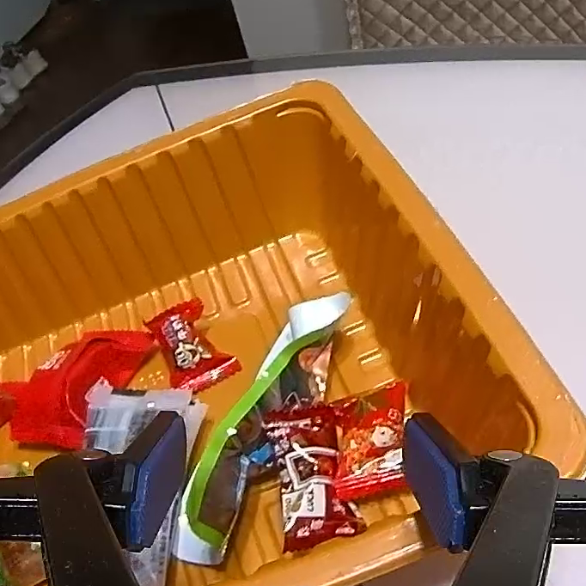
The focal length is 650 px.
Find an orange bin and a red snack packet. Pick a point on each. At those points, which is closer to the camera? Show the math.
Orange bin: pixel (264, 207), depth ≈ 31.0 cm
Red snack packet: pixel (192, 362), depth ≈ 26.8 cm
Depths: 26.8 < 31.0
Closer to the camera: red snack packet
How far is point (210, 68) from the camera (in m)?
0.464
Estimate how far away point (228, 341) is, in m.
0.288
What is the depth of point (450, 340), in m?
0.207
